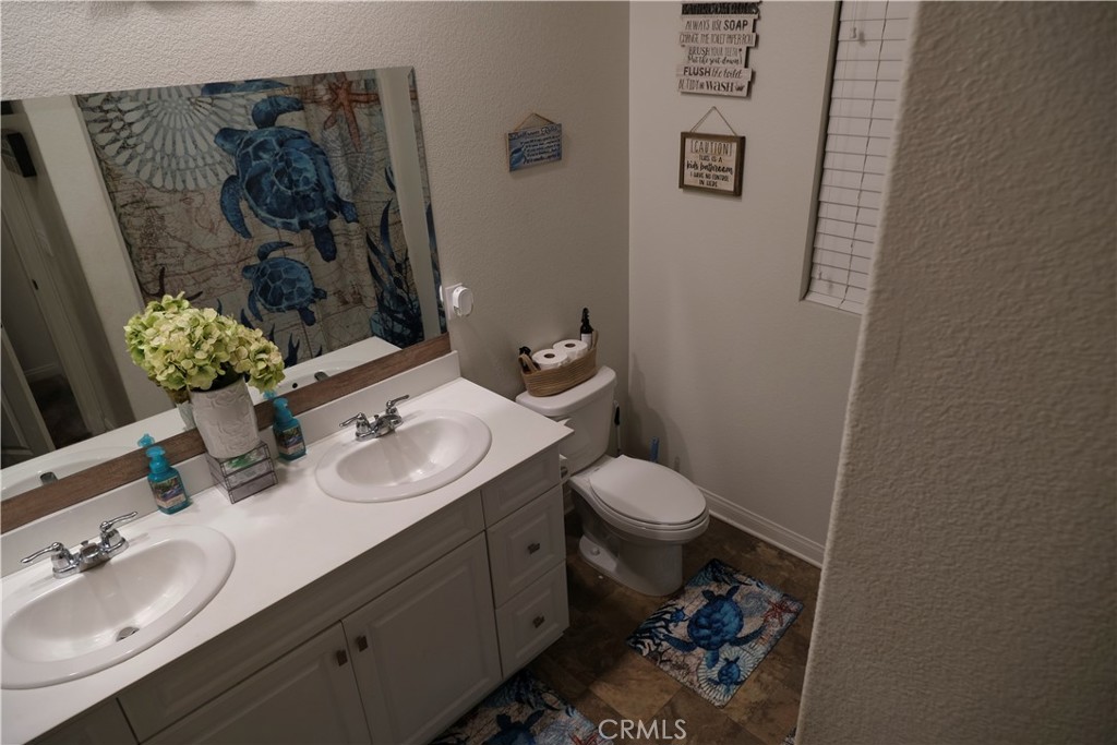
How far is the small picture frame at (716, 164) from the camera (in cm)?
257.1
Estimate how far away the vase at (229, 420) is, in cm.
188.4
